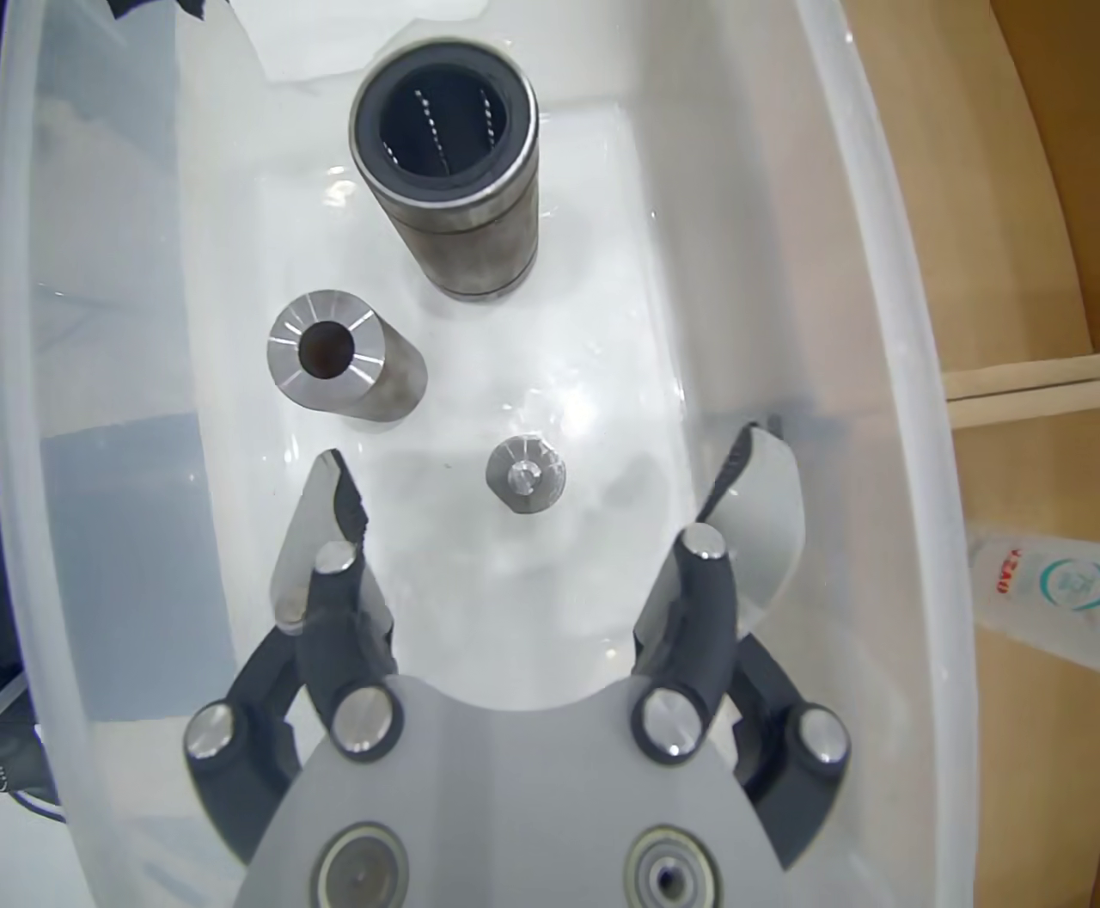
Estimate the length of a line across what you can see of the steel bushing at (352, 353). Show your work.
True size ≈ 3.6 cm
Opposite edges: (303, 407), (383, 320)
Apparent size = √((383 − 303)² + (407 − 320)²) = 118 px
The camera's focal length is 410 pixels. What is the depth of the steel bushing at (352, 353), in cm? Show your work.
Depth = focal length × true size / apparent size = 410 × 3.6 / 118 = 12.5 cm
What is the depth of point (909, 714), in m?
0.08
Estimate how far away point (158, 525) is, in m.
0.17
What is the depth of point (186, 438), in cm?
17.4
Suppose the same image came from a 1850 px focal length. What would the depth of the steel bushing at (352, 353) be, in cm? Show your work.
Depth = focal length × true size / apparent size = 1850 × 3.6 / 118 = 56.4 cm
